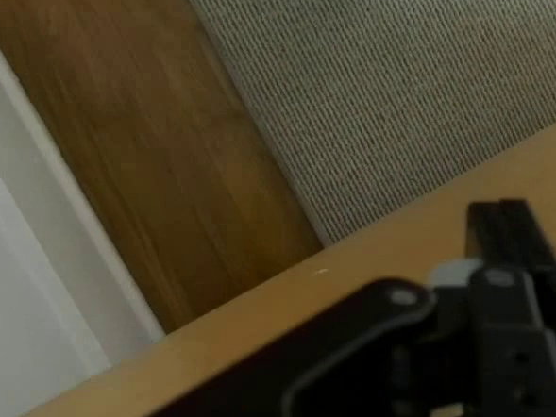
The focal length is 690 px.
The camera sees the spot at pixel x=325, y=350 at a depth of 10.6 cm.
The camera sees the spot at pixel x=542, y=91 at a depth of 87.3 cm.
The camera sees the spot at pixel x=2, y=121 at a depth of 79.0 cm.
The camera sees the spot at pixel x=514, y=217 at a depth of 15.0 cm.
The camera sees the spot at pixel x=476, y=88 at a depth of 87.1 cm.
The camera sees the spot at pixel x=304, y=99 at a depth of 87.1 cm.
